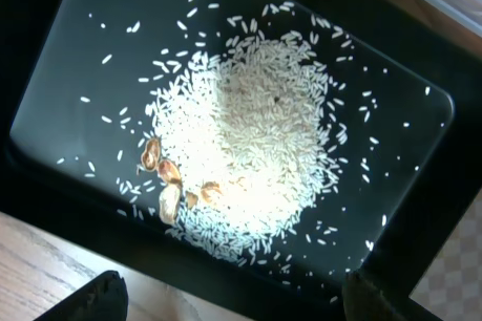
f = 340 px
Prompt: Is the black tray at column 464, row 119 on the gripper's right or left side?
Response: Compared with the jaws, the black tray at column 464, row 119 is off to the right.

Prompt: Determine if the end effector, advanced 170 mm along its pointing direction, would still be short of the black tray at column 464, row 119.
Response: No.

